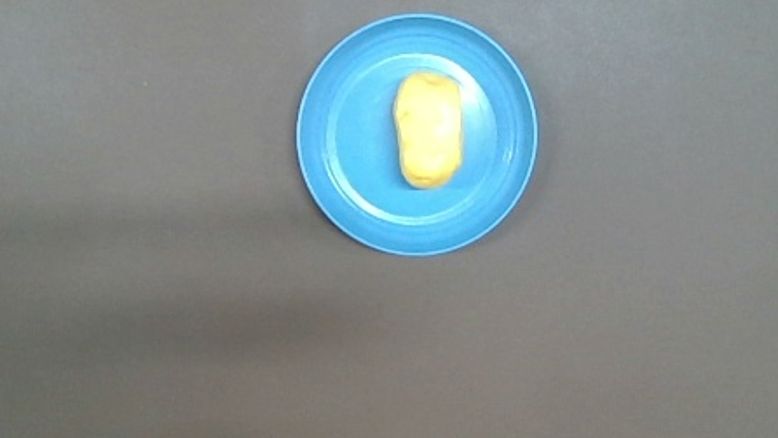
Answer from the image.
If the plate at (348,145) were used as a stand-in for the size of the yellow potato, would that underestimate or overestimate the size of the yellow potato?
overestimate
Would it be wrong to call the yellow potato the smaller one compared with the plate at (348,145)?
no
